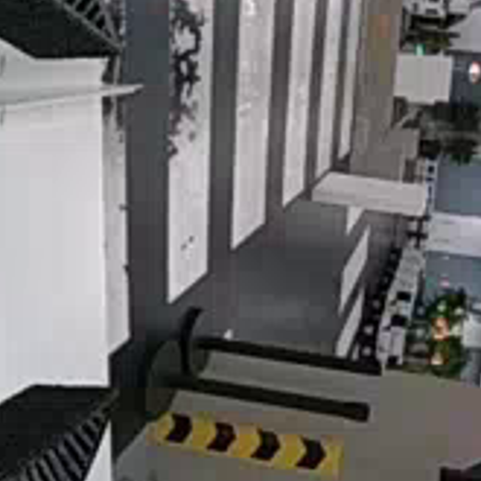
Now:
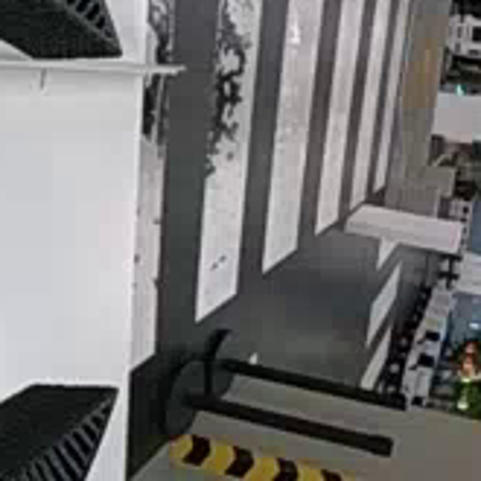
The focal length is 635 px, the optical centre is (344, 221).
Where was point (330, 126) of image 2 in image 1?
[291, 97]
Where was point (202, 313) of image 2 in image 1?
[175, 293]
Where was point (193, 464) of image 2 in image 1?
[176, 442]
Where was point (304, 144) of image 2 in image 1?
[266, 117]
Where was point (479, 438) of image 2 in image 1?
[452, 397]
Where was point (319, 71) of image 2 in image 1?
[276, 42]
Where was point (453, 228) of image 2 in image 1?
[418, 191]
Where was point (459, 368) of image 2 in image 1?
[431, 326]
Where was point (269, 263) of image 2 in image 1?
[238, 239]
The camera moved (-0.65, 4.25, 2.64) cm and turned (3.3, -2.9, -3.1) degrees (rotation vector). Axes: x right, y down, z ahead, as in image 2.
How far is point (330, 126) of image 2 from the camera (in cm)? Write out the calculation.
Same point in image 1: (291, 97)
Lens distortion: small
Without the rotation = (291, 97) rotated by (-3.3, 2.9, 3.1) degrees = (329, 133)
Parallax in y = 133 - 126 = 7 px, too small to triangulate
Depth by eye ≈ 407.8 cm
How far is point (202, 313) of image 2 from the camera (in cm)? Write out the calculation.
Same point in image 1: (175, 293)
Lens distortion: small
Without the rotation = (175, 293) rotated by (-3.3, 2.9, 3.1) degrees = (203, 321)
Parallax in y = 321 - 313 = 8 px, too small to triangulate
Depth by eye ≈ 268.1 cm
